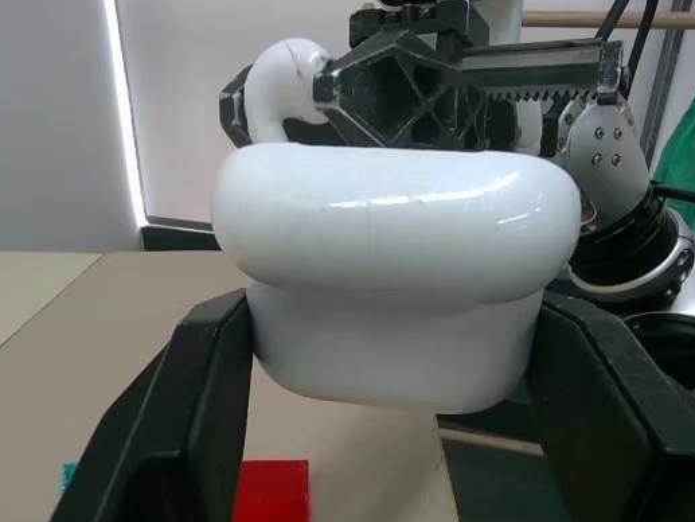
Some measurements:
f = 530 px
larger camera distance the spot at pixel (346, 164) or the spot at pixel (586, 125) ... spot at pixel (586, 125)
closest between the spot at pixel (336, 264) and the spot at pixel (381, 518) ... spot at pixel (336, 264)
estimated depth of the spot at pixel (455, 307) (mm) ... 84
the spot at pixel (444, 397) z-depth (mm) ... 90
depth reading for the spot at pixel (354, 388) (mm) ... 94
the spot at pixel (455, 307) to the spot at pixel (586, 125) straight line (mm) ... 189
